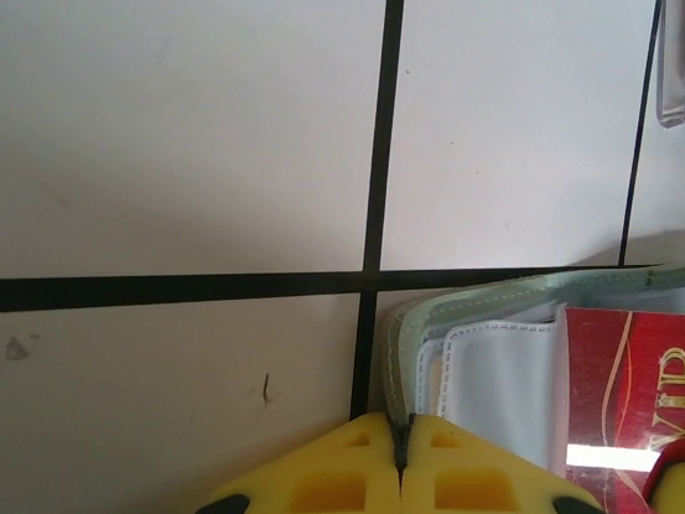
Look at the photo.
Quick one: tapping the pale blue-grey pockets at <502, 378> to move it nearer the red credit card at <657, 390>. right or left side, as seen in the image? left
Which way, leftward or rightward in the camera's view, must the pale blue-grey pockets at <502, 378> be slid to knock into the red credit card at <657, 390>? rightward
